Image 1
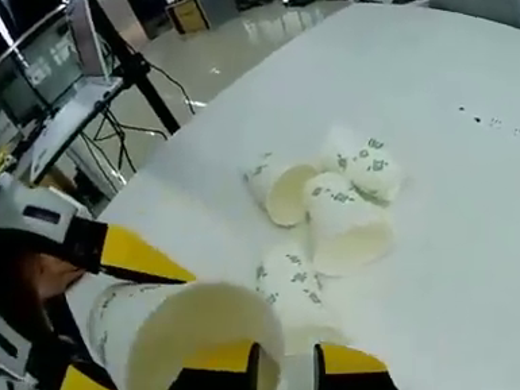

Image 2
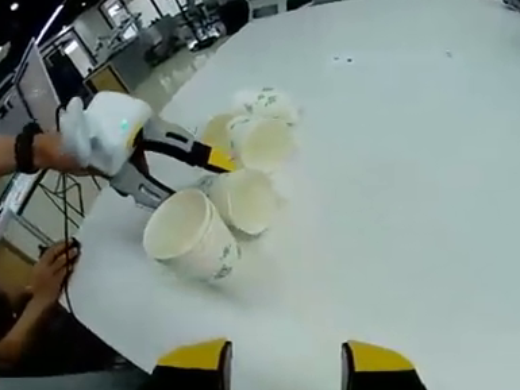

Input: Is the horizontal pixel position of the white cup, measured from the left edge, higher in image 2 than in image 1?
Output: no
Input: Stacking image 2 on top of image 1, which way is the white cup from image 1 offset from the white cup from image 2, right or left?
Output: right
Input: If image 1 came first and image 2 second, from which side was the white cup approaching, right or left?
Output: right
